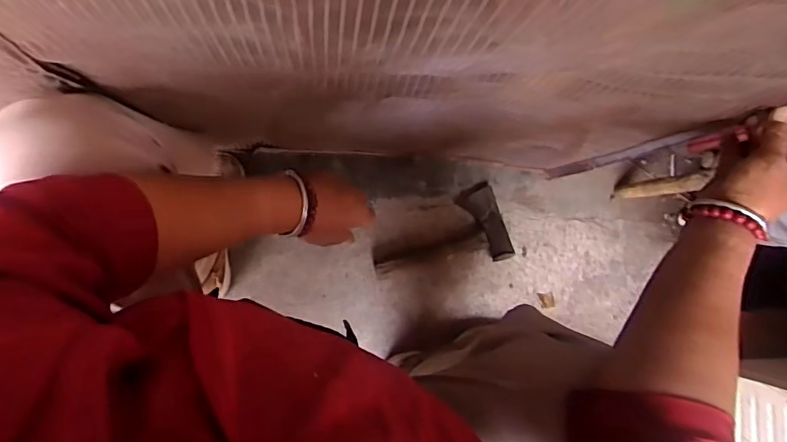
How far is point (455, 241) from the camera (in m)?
0.902
